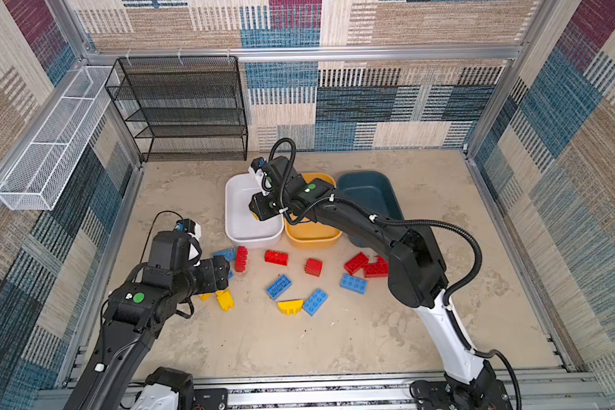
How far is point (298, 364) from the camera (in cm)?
81.0
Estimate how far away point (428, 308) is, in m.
0.589
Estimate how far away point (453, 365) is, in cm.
64.7
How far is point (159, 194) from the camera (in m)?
1.137
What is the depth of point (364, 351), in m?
0.825
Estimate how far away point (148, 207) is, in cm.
110.5
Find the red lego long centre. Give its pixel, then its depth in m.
(270, 256), 0.952 m
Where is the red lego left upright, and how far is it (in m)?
(242, 252), 0.968 m
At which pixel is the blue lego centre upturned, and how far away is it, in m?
(280, 285), 0.908 m
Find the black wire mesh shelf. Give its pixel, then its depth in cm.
(175, 108), 112.2 cm
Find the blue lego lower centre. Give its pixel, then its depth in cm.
(317, 299), 88.7 cm
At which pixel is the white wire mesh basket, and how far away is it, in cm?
(89, 94), 91.2 cm
